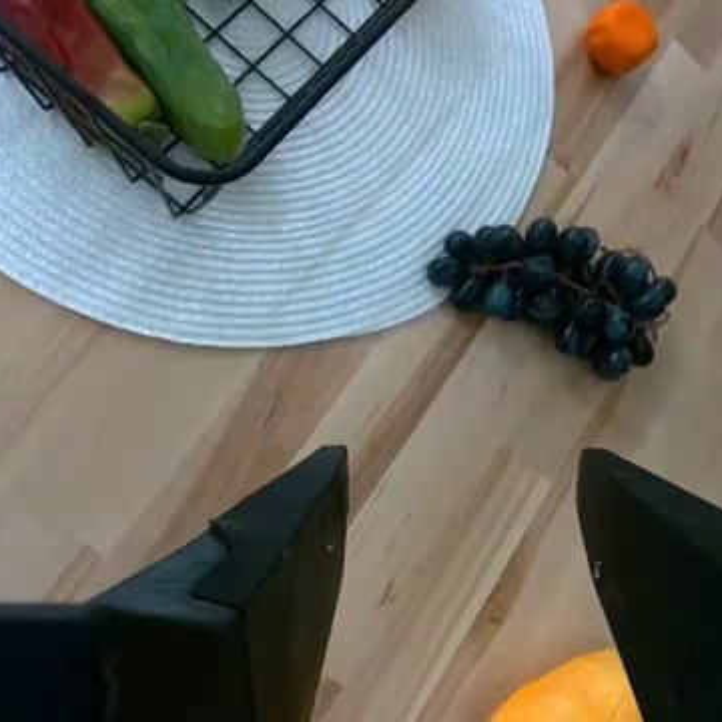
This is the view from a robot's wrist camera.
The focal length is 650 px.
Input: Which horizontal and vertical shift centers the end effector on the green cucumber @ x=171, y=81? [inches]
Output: 4.9 left, 3.1 up
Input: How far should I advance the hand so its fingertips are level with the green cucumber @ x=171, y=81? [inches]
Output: 9.0
